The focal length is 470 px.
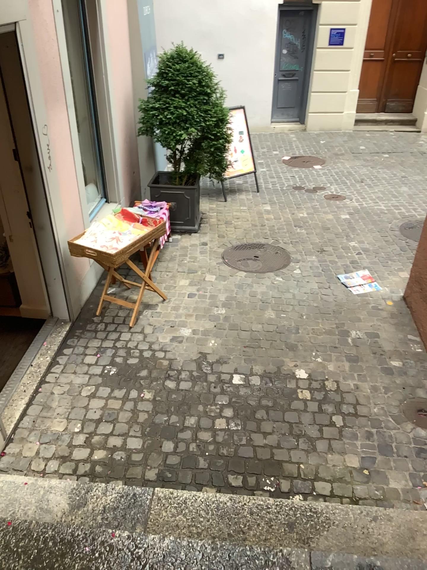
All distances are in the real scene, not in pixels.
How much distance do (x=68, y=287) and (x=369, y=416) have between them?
7.95ft

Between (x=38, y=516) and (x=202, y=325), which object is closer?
(x=38, y=516)

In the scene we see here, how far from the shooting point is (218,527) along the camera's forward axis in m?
2.22

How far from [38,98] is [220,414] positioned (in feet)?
7.85

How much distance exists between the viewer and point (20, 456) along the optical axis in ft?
9.10

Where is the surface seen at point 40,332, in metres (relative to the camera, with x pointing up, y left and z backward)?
(-0.42, 1.37, -3.76)

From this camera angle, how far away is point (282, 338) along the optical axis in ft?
12.4

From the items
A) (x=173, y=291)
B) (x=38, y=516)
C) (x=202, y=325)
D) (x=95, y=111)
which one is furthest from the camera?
(x=95, y=111)

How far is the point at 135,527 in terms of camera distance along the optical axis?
87.5 inches

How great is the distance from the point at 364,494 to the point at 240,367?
1.22 metres

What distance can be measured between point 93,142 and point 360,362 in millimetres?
3310

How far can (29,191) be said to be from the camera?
334cm

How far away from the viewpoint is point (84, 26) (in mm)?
4273

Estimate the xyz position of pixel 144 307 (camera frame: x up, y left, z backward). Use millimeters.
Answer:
(-248, 594, -4141)

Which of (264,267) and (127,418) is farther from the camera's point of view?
(264,267)

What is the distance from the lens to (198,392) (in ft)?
10.8

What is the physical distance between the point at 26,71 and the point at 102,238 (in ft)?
4.17

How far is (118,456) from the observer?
2.81 metres

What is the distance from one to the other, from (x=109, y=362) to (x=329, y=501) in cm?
179

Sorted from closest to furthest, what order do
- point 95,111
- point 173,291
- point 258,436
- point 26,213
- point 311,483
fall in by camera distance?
point 311,483 < point 258,436 < point 26,213 < point 173,291 < point 95,111

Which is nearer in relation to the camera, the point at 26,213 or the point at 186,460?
the point at 186,460

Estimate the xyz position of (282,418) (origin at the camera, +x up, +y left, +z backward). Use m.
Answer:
(-0.91, -0.45, -3.08)

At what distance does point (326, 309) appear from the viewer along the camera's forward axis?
4121 mm
